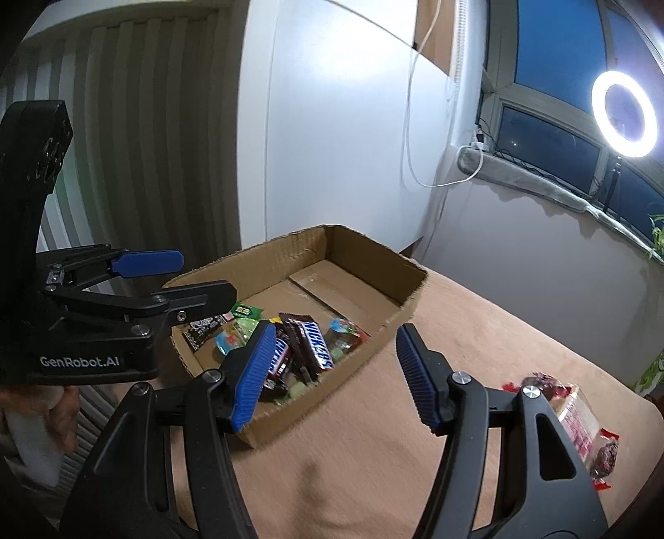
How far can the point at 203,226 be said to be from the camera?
353mm

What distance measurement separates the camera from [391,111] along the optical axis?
0.388 m

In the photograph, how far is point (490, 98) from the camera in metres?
0.954

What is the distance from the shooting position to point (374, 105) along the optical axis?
351 mm

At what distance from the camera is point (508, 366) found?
240mm

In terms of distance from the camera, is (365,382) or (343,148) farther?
(343,148)

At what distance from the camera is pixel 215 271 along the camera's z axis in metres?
0.256

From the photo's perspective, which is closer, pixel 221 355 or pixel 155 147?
pixel 221 355

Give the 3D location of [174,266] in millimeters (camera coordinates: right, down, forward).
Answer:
(-120, 3, 167)

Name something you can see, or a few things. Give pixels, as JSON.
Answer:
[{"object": "ring light", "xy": [623, 114]}, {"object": "open cardboard box", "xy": [409, 290]}]

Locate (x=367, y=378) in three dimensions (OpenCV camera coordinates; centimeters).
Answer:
(3.3, 11.2, 22.8)

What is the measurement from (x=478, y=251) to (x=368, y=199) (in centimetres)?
45.8

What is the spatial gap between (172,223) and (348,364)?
313 mm

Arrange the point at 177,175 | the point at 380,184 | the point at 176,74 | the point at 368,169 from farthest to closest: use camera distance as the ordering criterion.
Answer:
the point at 380,184, the point at 368,169, the point at 177,175, the point at 176,74

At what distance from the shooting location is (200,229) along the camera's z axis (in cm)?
35.4

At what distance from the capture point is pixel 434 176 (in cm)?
67.6

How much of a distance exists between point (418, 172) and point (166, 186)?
1.779 ft

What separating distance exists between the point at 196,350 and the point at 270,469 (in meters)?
0.136
